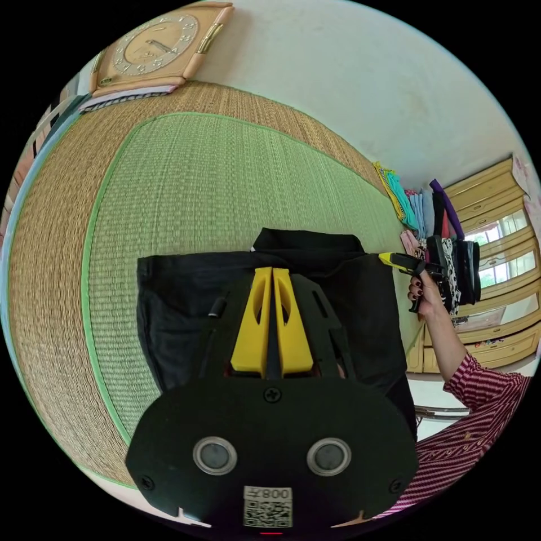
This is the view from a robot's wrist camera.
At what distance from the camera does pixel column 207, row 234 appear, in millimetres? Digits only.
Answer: 158
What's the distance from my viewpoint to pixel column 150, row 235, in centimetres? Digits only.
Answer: 12.7
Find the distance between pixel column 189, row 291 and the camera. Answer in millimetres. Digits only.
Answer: 132
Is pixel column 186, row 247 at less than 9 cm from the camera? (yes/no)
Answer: no
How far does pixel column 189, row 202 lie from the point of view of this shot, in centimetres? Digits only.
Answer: 15.3
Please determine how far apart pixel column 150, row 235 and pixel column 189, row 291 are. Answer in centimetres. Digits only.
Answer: 7.1
